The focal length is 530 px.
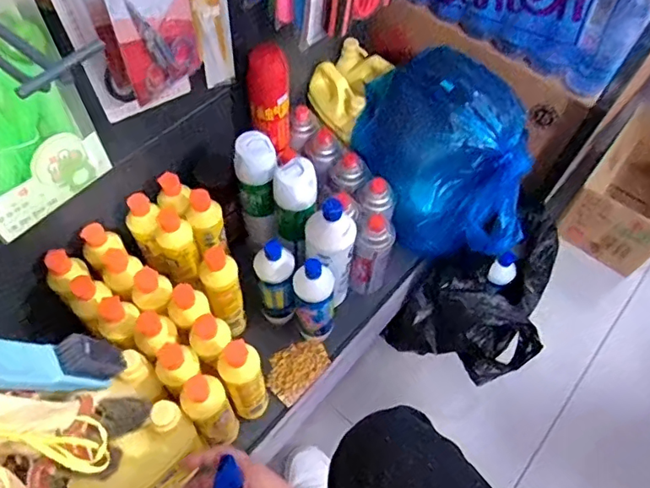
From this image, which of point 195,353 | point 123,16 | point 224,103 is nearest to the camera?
point 123,16

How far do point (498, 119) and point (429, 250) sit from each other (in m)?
0.241

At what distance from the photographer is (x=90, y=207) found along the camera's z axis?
75.2 cm

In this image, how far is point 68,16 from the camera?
1.404ft

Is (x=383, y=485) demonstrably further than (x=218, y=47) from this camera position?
No

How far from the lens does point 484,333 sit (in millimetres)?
877

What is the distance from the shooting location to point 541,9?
2.763 ft

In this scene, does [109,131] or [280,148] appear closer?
[109,131]

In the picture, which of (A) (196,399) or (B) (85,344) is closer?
(B) (85,344)

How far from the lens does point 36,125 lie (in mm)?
412

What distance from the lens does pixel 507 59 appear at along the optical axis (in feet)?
3.065

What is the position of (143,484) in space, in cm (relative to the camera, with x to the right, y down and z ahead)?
(-21.5, 28.5, 62.5)

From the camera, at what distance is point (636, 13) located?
755 millimetres

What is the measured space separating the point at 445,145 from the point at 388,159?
9.5cm

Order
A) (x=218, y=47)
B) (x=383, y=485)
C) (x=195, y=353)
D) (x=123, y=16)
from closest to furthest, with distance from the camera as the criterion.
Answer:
(x=123, y=16)
(x=383, y=485)
(x=218, y=47)
(x=195, y=353)

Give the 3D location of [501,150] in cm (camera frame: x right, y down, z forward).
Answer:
(26.4, -13.9, 78.5)

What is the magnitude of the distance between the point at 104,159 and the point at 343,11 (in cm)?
31.8

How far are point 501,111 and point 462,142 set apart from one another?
86mm

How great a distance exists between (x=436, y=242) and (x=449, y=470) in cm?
46.6

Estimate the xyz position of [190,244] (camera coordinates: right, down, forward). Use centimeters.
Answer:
(-20.1, 0.1, 78.6)

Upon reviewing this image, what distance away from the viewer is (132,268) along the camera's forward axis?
0.732m

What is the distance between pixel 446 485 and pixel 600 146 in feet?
3.679

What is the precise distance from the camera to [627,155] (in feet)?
4.054
